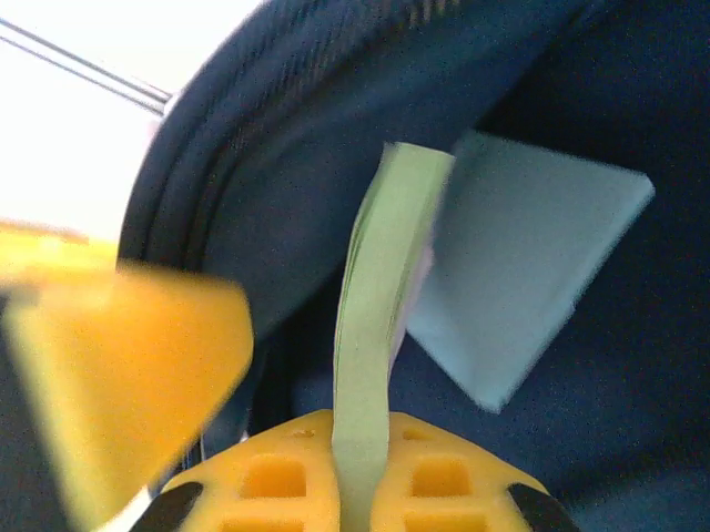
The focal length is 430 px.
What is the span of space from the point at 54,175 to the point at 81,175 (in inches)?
1.32

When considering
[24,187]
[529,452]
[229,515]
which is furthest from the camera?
[24,187]

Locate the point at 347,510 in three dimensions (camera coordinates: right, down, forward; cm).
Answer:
(-0.2, 4.0, 7.1)

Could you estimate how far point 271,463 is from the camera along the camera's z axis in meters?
0.07

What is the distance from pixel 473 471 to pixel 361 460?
1.8cm

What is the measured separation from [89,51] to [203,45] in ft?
0.59

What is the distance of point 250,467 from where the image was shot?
2.77 inches

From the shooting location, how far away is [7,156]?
0.58 meters

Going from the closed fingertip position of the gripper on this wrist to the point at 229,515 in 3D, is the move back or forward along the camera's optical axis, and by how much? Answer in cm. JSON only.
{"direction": "back", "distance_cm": 3.6}

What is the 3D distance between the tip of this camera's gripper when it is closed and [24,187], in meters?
0.69

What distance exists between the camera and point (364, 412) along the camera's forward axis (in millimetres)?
74

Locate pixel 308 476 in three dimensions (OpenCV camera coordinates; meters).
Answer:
(-0.007, 0.032, 0.066)

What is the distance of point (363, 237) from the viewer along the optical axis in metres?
0.08

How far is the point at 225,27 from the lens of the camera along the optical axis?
0.55 m

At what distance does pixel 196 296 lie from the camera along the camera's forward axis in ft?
0.23

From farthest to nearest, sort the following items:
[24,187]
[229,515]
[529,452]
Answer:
[24,187] > [529,452] > [229,515]

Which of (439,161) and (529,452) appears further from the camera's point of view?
(529,452)

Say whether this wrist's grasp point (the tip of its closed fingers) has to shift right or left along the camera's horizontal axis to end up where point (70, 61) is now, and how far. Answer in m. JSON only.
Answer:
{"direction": "left", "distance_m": 0.413}

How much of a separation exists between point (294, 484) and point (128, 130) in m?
0.75

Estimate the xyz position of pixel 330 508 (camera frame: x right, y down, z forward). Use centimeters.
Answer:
(-0.4, 3.4, 6.0)

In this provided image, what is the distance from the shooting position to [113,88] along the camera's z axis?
657 millimetres

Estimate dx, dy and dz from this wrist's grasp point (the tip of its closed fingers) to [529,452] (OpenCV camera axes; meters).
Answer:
(0.048, 0.018, 0.029)

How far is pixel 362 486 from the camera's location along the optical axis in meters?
0.07

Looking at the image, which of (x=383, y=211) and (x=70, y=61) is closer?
(x=383, y=211)

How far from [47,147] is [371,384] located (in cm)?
71.6

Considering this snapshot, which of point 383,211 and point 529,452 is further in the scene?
point 529,452

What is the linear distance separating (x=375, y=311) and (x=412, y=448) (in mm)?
24
